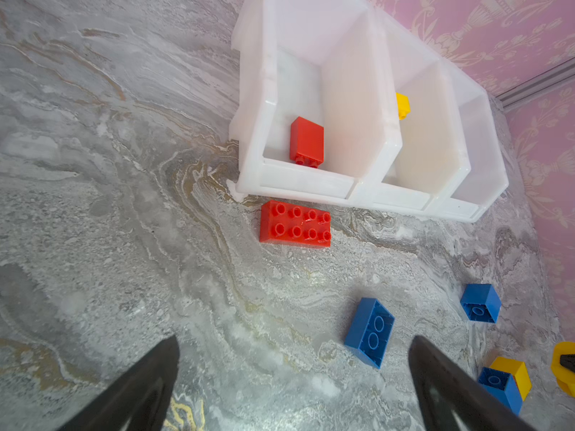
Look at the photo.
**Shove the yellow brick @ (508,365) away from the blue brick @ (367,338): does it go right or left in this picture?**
Right.

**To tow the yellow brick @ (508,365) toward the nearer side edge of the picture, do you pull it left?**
No.

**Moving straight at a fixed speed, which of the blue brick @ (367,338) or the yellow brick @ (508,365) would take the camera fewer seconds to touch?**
The blue brick.

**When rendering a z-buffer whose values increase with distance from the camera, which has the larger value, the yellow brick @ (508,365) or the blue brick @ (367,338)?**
The yellow brick.

